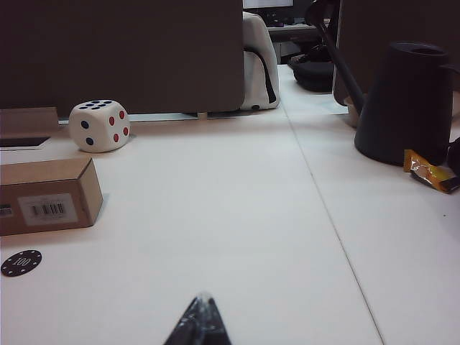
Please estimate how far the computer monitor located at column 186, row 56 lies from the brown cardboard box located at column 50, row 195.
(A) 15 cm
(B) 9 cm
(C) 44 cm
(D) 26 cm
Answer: C
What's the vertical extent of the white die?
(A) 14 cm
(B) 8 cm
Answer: B
